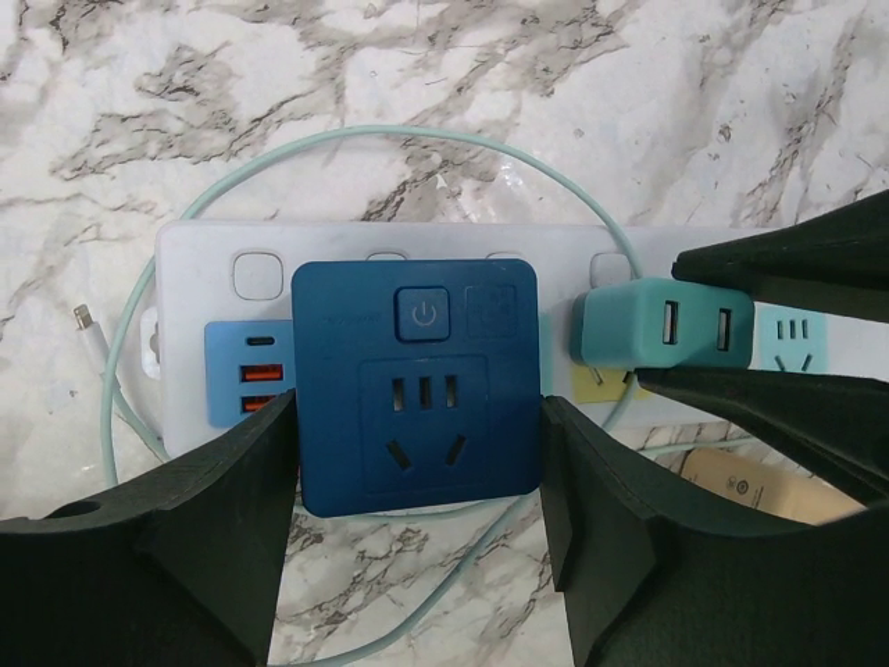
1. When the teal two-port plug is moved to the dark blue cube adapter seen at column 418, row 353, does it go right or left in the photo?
left
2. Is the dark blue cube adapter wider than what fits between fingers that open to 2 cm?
yep
